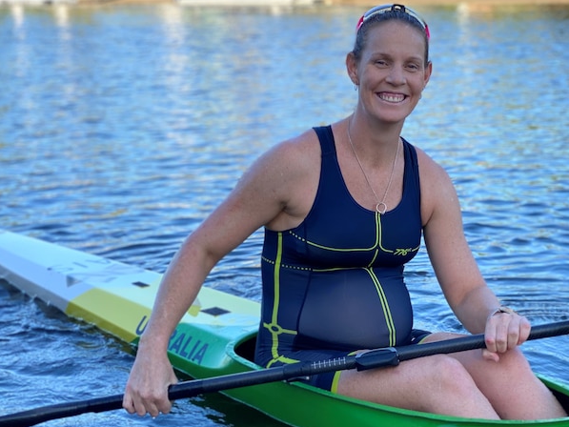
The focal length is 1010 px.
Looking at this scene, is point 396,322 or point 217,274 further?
point 217,274

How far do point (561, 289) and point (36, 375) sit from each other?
11.9ft

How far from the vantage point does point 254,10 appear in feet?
171

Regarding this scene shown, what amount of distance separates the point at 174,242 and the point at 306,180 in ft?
16.2

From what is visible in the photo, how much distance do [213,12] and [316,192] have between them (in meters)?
49.0

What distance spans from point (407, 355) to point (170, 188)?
24.8ft

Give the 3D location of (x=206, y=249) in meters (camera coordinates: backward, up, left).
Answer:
(-4.16, -0.15, 0.32)

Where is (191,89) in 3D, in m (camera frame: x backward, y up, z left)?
(-20.74, 2.55, 1.91)

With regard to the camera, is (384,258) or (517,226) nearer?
(384,258)

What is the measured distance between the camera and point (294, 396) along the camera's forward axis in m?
4.64

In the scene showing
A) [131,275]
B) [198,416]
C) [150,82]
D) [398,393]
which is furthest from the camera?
[150,82]

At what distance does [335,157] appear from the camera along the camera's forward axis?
4232 mm

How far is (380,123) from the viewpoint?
414cm

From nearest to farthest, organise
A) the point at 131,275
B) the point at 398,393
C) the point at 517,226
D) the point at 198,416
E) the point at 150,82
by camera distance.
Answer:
the point at 398,393, the point at 198,416, the point at 131,275, the point at 517,226, the point at 150,82

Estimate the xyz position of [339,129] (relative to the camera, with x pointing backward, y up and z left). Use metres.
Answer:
(-4.31, 0.36, -0.24)

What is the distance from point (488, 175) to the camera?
11026 millimetres

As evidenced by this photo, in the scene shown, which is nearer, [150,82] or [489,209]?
[489,209]

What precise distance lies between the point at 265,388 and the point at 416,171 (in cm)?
137

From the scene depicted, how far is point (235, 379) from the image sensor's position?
4.12 metres

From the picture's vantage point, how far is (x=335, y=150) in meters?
4.25

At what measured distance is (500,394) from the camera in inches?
156

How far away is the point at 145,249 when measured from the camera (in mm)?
8813

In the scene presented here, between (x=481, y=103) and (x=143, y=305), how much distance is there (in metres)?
11.3
